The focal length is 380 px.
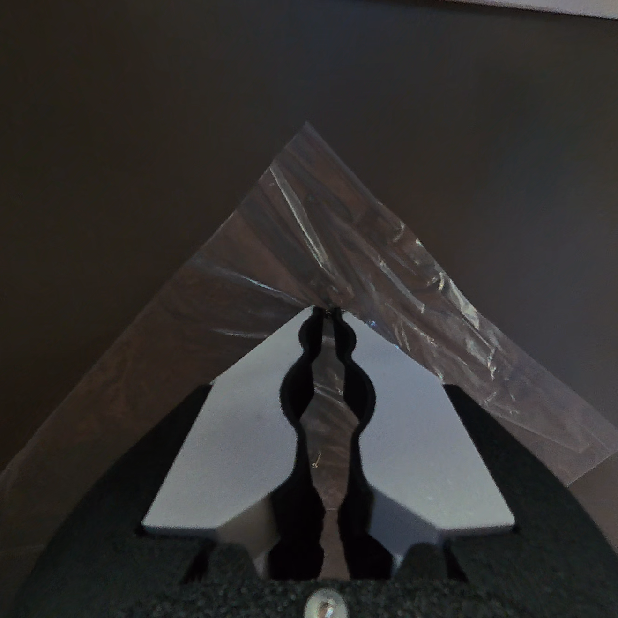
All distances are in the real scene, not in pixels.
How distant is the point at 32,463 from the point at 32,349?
52mm

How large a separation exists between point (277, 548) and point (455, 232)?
16.4 cm

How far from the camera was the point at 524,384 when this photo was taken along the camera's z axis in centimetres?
15.7

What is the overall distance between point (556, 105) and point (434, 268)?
7.0cm

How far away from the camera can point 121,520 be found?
0.207 ft

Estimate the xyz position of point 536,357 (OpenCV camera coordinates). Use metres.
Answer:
(0.099, 0.022, 0.156)

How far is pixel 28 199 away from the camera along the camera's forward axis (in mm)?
147

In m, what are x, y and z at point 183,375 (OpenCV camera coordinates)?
(-0.051, 0.029, 0.157)

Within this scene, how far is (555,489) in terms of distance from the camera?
0.063 metres

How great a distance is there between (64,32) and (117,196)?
4.9 centimetres

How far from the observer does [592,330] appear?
15.4 centimetres

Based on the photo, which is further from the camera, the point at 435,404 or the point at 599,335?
the point at 599,335

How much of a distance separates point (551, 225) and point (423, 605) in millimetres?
148

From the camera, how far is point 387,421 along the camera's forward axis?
0.265 ft

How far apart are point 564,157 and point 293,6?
109 mm

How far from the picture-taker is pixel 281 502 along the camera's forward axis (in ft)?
0.215

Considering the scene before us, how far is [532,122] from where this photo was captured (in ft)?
0.463

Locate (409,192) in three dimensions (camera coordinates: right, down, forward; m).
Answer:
(0.039, -0.042, 0.145)

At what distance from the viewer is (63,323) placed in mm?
154
